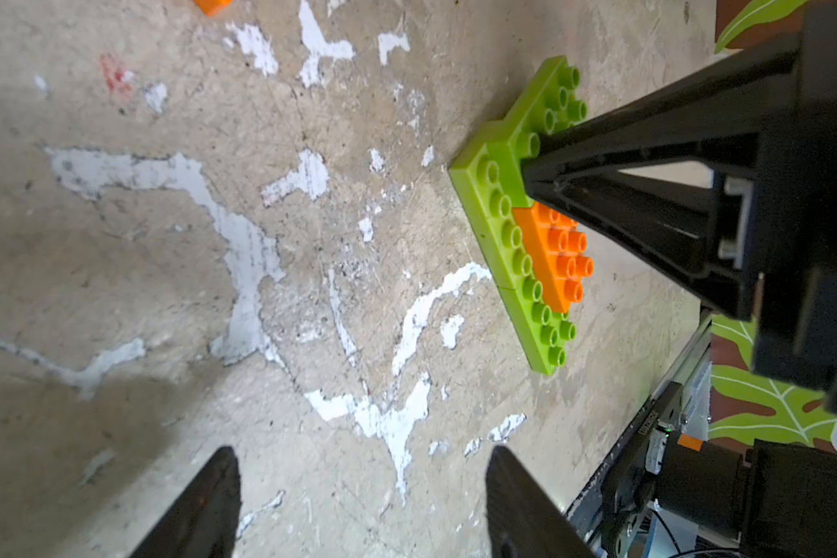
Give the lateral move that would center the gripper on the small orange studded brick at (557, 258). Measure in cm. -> Right by 9.0 centimetres
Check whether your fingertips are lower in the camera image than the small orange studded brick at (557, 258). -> Yes
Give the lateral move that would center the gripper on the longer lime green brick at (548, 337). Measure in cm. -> Right by 8.9 centimetres
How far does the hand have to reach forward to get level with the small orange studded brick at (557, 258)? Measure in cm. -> 11.2 centimetres
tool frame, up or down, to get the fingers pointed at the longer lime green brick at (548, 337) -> Down
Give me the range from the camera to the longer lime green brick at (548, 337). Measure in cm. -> 21.1 centimetres
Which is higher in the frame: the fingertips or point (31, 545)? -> The fingertips
